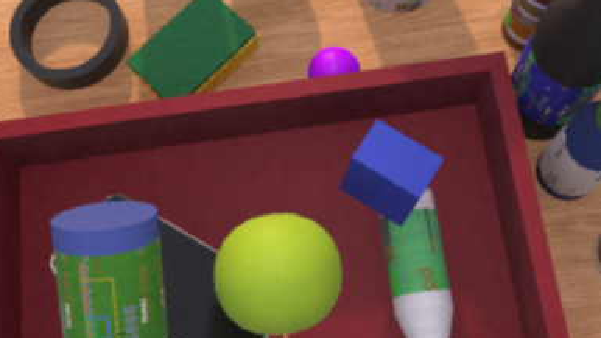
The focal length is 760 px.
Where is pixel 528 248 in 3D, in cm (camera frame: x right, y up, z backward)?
(15.3, -5.3, -50.9)

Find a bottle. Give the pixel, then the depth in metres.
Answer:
(586,35), 0.446 metres

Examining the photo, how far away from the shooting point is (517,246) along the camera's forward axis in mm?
539

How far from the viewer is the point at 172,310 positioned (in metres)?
0.52

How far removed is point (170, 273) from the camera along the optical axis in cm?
53.7

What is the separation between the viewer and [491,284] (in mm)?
573

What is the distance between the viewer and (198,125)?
579mm

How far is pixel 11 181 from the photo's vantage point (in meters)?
0.60

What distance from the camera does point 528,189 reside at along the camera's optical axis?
51.7 centimetres

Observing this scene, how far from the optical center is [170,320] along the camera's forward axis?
20.37 inches
